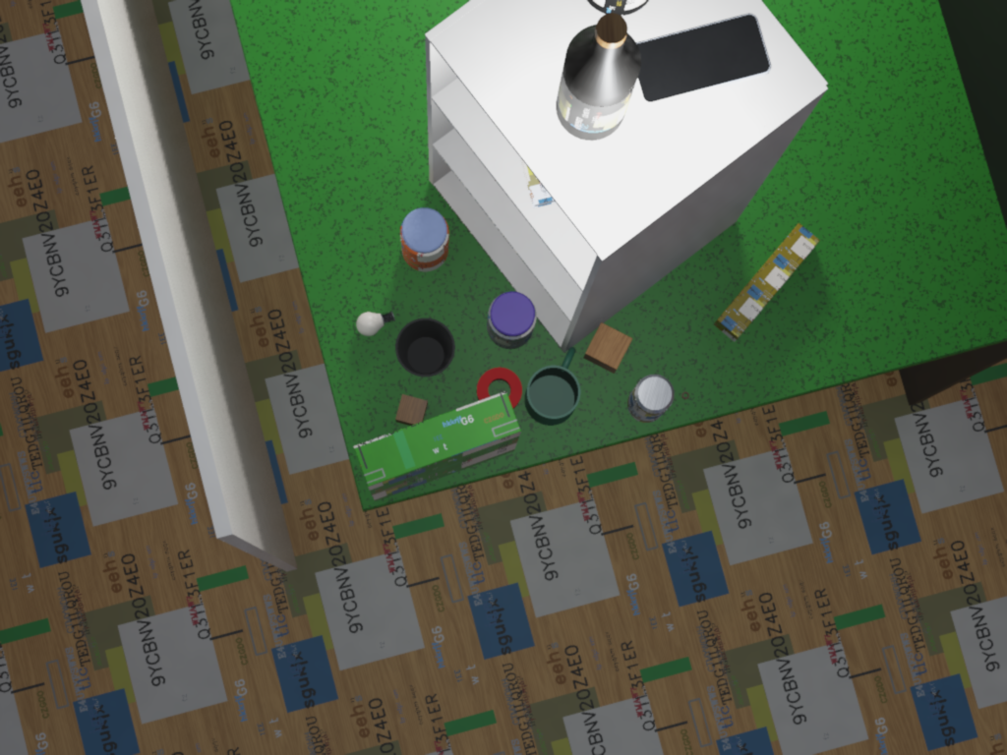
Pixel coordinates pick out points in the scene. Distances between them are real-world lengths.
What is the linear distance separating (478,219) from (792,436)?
1.082 m

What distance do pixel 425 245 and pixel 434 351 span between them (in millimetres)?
191

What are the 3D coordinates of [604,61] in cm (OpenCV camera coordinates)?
(9.7, -30.6, 212.7)

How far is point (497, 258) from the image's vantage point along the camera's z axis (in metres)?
3.098

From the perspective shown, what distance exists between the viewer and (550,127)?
2.364 m

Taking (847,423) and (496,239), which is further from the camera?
(847,423)

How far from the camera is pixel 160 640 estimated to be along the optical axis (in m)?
3.897

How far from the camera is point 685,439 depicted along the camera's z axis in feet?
13.009

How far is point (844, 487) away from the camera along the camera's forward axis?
396.3cm

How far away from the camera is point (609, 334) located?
304.8 cm

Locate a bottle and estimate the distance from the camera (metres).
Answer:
(598, 79), 2.154 metres

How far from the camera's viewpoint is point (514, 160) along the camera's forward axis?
8.566 feet

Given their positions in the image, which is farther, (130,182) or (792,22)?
(792,22)

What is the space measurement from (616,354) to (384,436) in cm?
41.8

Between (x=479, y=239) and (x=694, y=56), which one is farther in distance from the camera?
(x=479, y=239)

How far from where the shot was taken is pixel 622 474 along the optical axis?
3.955 metres

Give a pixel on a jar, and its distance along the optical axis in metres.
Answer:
[424, 239], 2.956 metres

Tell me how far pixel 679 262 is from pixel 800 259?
6.69 inches

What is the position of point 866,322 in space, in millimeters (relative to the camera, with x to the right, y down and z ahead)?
(513, -77, 3109)
